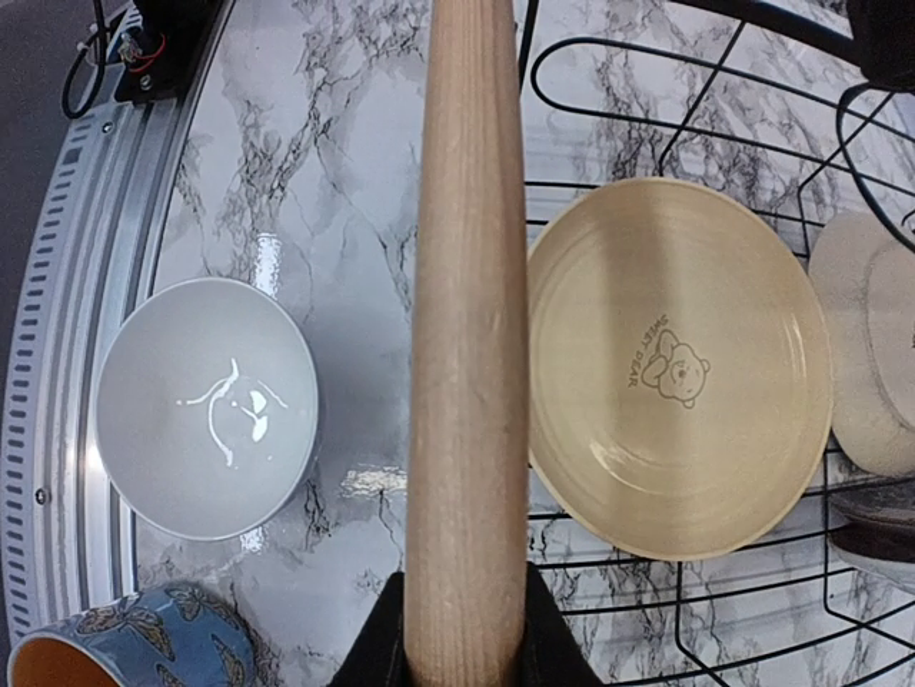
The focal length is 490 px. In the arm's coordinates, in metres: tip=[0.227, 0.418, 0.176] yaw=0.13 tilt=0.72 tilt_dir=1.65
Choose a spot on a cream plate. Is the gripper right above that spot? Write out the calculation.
Cream plate: at (862, 271)
Spot straight below the gripper: (457, 586)
Error right in the picture ≈ 0.276 m
Error up in the picture ≈ 0.130 m
Picture right, in the arm's axes = (cos(yaw), sin(yaw)) = (cos(0.13), sin(0.13)) = (0.992, 0.130)
Picture up, in the arm's axes = (-sin(yaw), cos(yaw)) = (-0.130, 0.992)
Move = error right * picture right + error up * picture up = 0.276 * (0.992, 0.130) + 0.130 * (-0.130, 0.992) = (0.257, 0.165) m
New position = tip + move = (0.227, 0.418) + (0.257, 0.165) = (0.484, 0.583) m
Distance to move = sqrt(0.257^2 + 0.165^2) = 0.305 m
Lined up (within 0.02 m)? 0.305 >= 0.02, so no
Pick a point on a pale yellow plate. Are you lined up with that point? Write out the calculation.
Pale yellow plate: at (681, 382)
Spot straight below the gripper: (457, 586)
Error right in the picture ≈ 0.141 m
Error up in the picture ≈ 0.068 m
Picture right, in the arm's axes = (cos(yaw), sin(yaw)) = (cos(0.13), sin(0.13)) = (0.992, 0.130)
Picture up, in the arm's axes = (-sin(yaw), cos(yaw)) = (-0.130, 0.992)
Move = error right * picture right + error up * picture up = 0.141 * (0.992, 0.130) + 0.068 * (-0.130, 0.992) = (0.131, 0.086) m
New position = tip + move = (0.227, 0.418) + (0.131, 0.086) = (0.358, 0.504) m
Distance to move = sqrt(0.131^2 + 0.086^2) = 0.157 m
Lined up (within 0.02 m)? 0.157 >= 0.02, so no
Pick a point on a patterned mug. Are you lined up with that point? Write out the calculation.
Patterned mug: at (169, 636)
Spot straight below the gripper: (457, 586)
Error right in the picture ≈ -0.121 m
Error up in the picture ≈ -0.058 m
Picture right, in the arm's axes = (cos(yaw), sin(yaw)) = (cos(0.13), sin(0.13)) = (0.992, 0.130)
Picture up, in the arm's axes = (-sin(yaw), cos(yaw)) = (-0.130, 0.992)
Move = error right * picture right + error up * picture up = -0.121 * (0.992, 0.130) + (-0.058) * (-0.130, 0.992) = (-0.112, -0.073) m
New position = tip + move = (0.227, 0.418) + (-0.112, -0.073) = (0.115, 0.345) m
Distance to move = sqrt((-0.112)^2 + (-0.073)^2) = 0.134 m
Lined up (within 0.02 m)? 0.134 >= 0.02, so no
